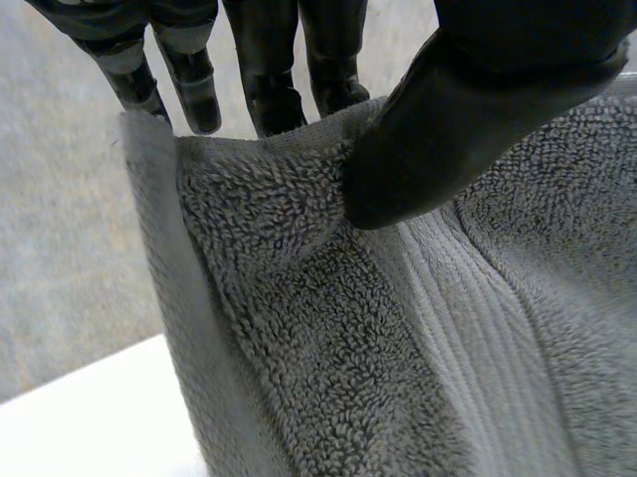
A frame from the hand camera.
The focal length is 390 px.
How far is pixel (38, 263) from pixel (28, 373)? Measure in metres. Approximately 0.144 m.
I want to know how far pixel (21, 320) is from pixel (105, 314). Measure in metres. Approximately 0.095 m.
Distance, pixel (63, 341) to pixel (15, 320)? Measure in metres. Approximately 0.061 m.
Give the depth of pixel (15, 320) relative to the camera. Measure in metres. Approximately 0.494 m.
Looking at this photo, what's the depth of pixel (105, 314)? Measure in metres. Approximately 0.539 m.
